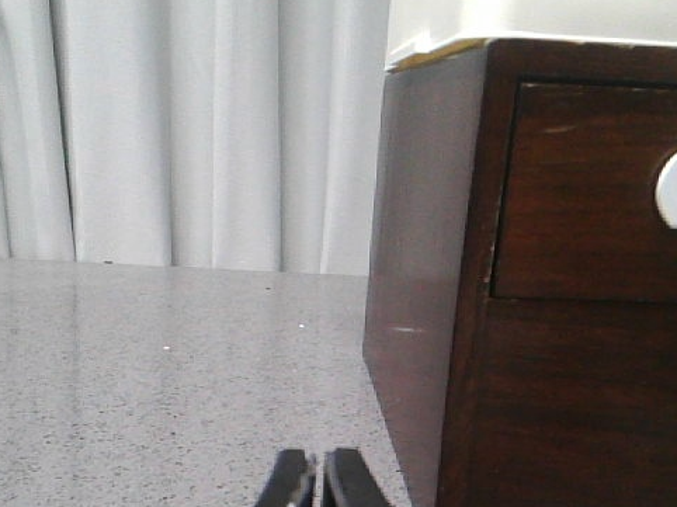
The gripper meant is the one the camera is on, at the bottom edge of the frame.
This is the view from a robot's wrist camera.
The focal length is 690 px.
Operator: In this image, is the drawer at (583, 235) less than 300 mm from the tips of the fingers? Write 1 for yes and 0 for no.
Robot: 1
